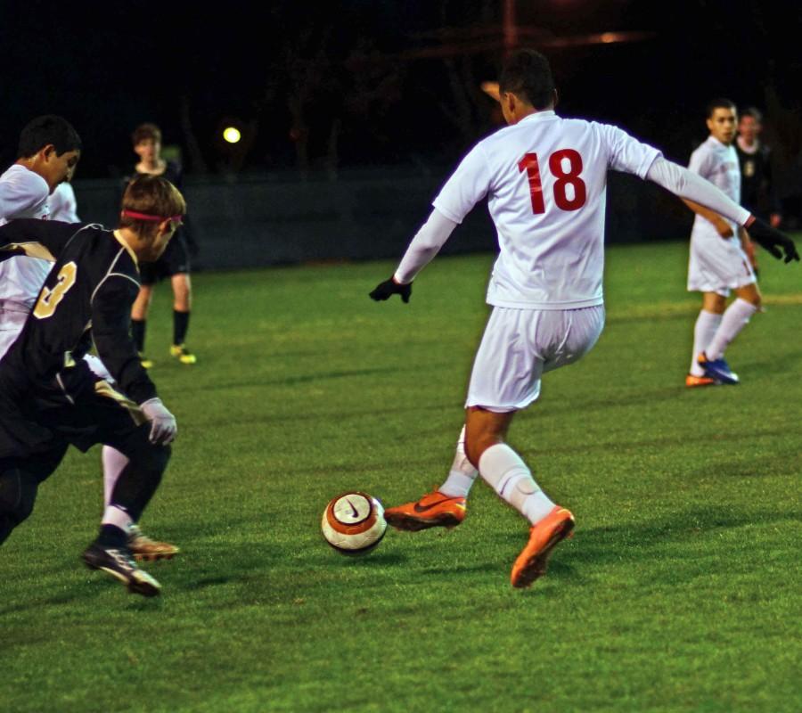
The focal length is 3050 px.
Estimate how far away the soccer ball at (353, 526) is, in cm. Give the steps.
Opposite edges: (320, 524), (387, 524)
Real size ≈ 26.8 cm
Size in the image = 387 - 320 = 67 px
Distance from the camera = focal length × real size / size in the image = 3050 × 26.8 / 67 = 1220.0 cm
